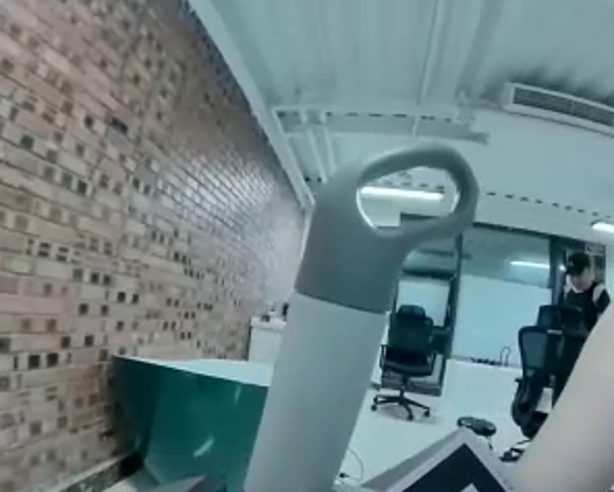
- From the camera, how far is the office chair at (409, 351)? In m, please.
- 3.693 m
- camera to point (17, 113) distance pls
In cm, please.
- 69.5 cm
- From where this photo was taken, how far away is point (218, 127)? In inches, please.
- 78.8 in
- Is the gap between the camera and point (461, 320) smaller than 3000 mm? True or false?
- false
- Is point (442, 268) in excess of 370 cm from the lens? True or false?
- true
